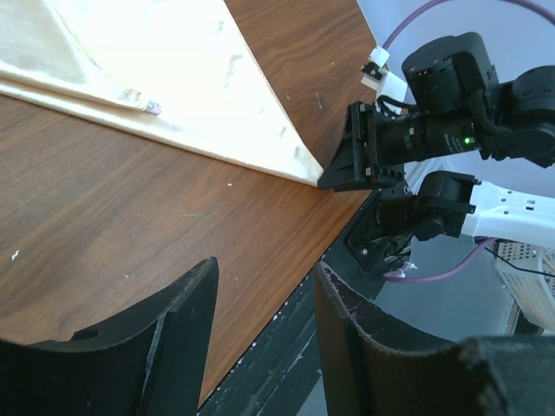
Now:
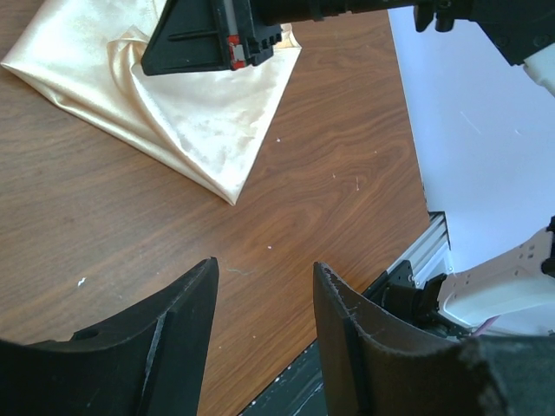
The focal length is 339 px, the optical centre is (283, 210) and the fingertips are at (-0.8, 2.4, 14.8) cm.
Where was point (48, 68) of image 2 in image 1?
out of view
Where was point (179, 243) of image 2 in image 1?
[119, 197]
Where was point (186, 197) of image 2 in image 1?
[115, 147]
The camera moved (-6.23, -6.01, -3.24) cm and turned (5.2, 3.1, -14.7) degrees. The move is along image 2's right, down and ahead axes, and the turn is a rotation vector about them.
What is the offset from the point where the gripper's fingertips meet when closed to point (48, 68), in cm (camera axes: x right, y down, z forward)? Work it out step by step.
Same point in image 1: out of view, so can't triangulate
Depth by eye ≈ 26.9 cm
Right of the camera ≈ -18.9 cm
Down from the camera ≈ -11.4 cm
Offset = (right, down, depth) - fingertips = (-18.9, -11.4, 26.9) - (-0.8, 2.4, 14.8) = (-18.1, -13.8, 12.1) cm
If I closed now, would that point be between the fingertips? no
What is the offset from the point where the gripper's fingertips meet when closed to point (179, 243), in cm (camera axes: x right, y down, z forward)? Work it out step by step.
Same point in image 1: (119, 197)
Lens distortion: small
With the camera's turn undone = (119, 197) rotated by (-5.2, -3.1, 14.7) degrees = (102, 183)
Parallax in x = 102 - 179 = -77 px
Pixels from centre = 102 - 283 = -181 px
Depth = (focal length * move right - pixels from centre * move ahead) / parallax = (339 * (-6.23) - (-181) * (-3.24)) / (-77) = (-2111.97 - 586.44) / (-77) = -2698.41 / (-77) = 35.0 cm
Right of the camera = (x - centre x) * depth / focal length = (179 - 283) * 35.0 / 339 = -10.7 cm
Down from the camera = (y - centre y) * depth / focal length = (243 - 210) * 35.0 / 339 = 3.4 cm
Offset = (right, down, depth) - fingertips = (-10.7, 3.4, 35.0) - (-0.8, 2.4, 14.8) = (-9.9, 1.0, 20.2) cm
If I closed now, would that point be between the fingertips? no
